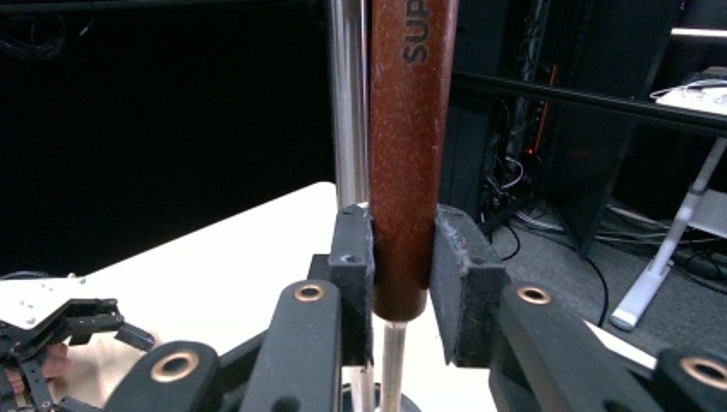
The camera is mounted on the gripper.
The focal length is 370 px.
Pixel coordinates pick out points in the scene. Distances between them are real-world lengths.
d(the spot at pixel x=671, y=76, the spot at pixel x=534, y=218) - 0.79 m
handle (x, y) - x=410, y=155
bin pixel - Can't see any bin
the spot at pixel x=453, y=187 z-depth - 1.62 m
